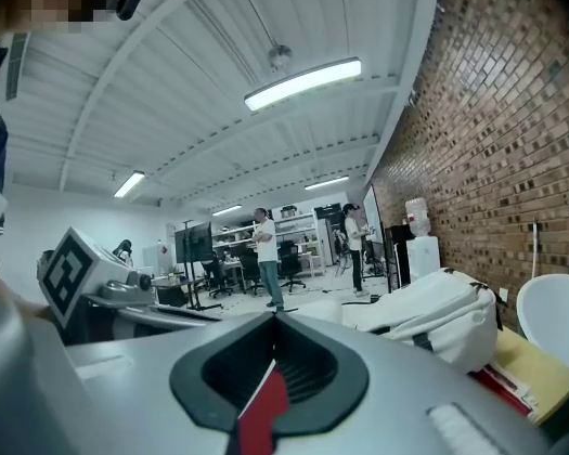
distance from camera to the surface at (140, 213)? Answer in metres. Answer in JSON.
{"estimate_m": 3.381}
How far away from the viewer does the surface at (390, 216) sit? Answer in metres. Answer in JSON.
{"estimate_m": 3.133}
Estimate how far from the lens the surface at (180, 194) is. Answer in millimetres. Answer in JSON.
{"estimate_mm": 4041}
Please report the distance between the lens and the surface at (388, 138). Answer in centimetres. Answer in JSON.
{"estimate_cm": 231.3}
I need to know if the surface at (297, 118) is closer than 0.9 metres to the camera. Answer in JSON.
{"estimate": false}
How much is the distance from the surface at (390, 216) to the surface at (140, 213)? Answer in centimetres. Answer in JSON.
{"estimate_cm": 599.8}
